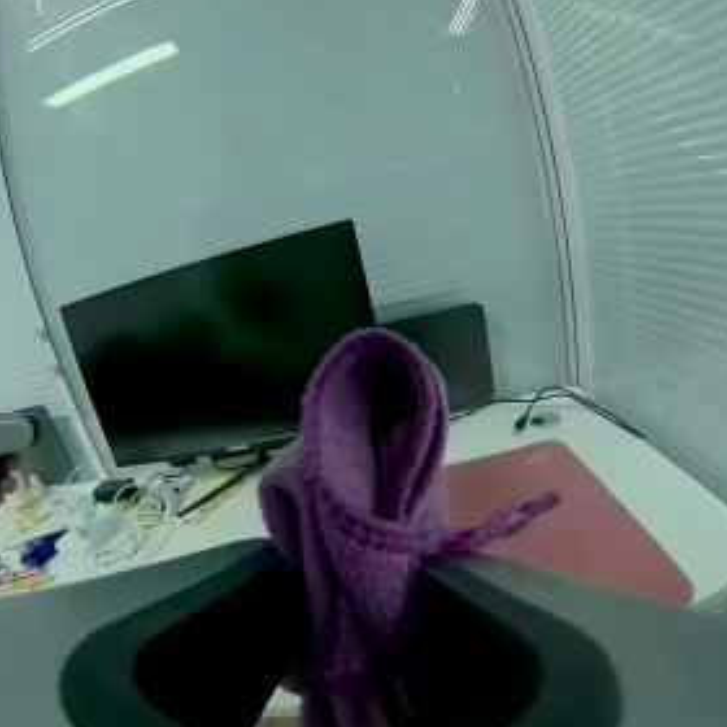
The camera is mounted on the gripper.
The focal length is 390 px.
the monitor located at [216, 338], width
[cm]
34.0cm
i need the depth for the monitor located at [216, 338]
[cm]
68.7cm
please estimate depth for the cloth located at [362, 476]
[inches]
3.5in
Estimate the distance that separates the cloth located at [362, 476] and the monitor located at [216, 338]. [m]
0.646m
